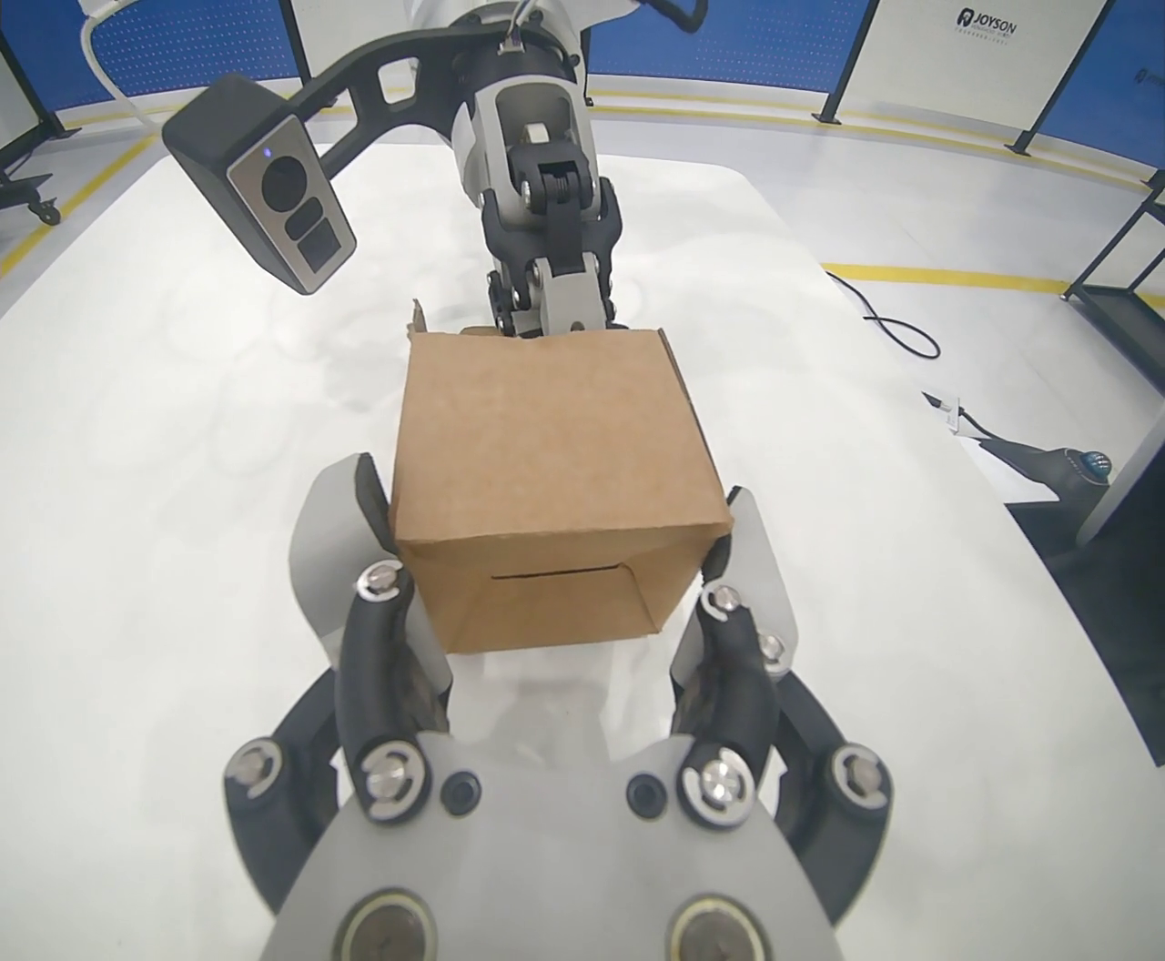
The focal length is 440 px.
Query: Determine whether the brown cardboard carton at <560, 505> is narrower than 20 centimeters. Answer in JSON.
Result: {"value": true}
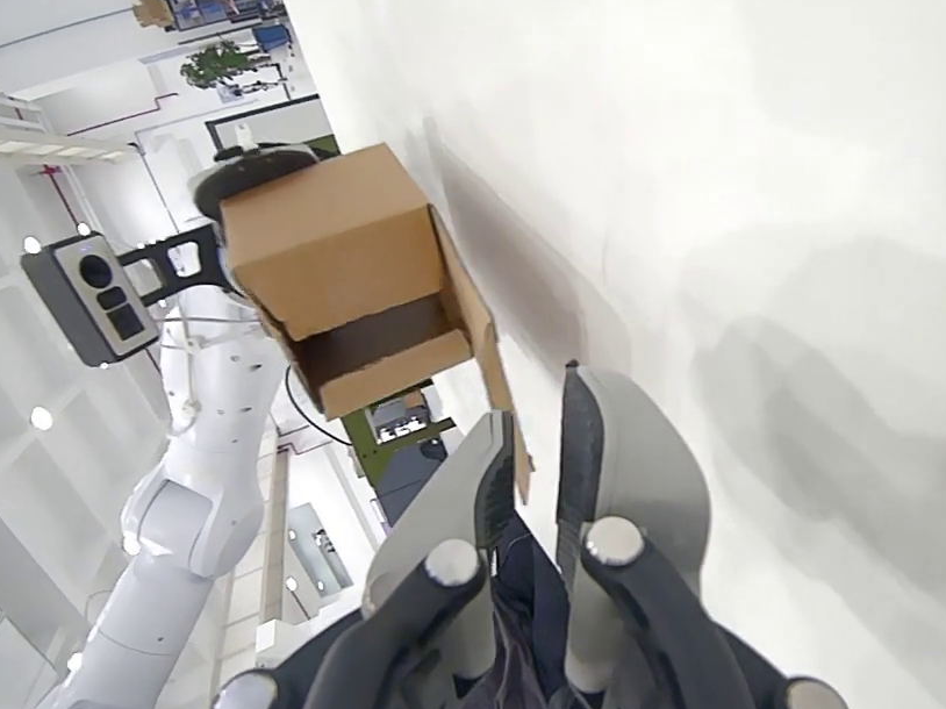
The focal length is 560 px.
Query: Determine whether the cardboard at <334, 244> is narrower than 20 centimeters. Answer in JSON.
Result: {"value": true}
